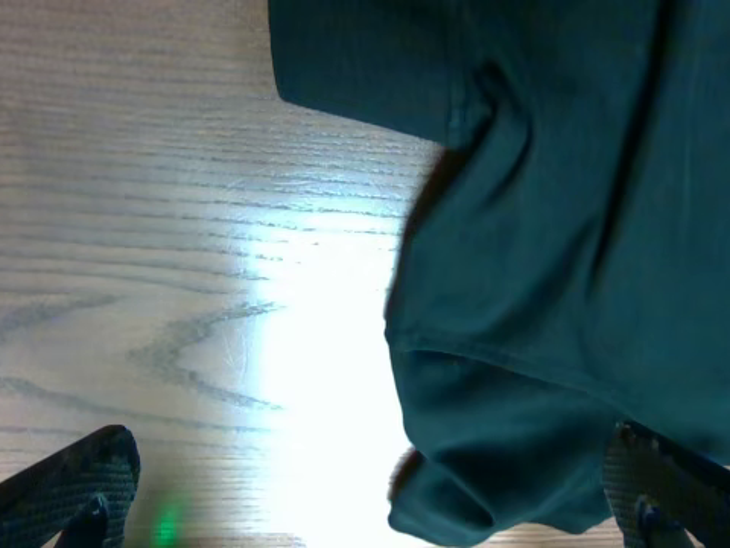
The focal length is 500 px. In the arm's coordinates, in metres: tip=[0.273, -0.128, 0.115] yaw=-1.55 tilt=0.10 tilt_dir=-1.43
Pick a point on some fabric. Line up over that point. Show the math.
Fabric: at (622, 288)
Spot straight below the gripper: (340, 225)
Offset right in the picture: about 0.132 m
Offset up in the picture: about -0.033 m
Picture right, in the arm's axes = (cos(yaw), sin(yaw)) = (cos(-1.55), sin(-1.55)) = (0.021, -1.000)
Picture up, in the arm's axes = (-sin(yaw), cos(yaw)) = (1.000, 0.021)
Move = offset right * picture right + offset up * picture up = 0.132 * (0.021, -1.000) + (-0.033) * (1.000, 0.021) = (-0.030, -0.133) m
Goal = tip + move = (0.273, -0.128) + (-0.030, -0.133) = (0.243, -0.261) m
Distance to move = sqrt((-0.030)^2 + (-0.133)^2) = 0.136 m
Already lined up (within 0.02 m)? 0.136 >= 0.02, so no
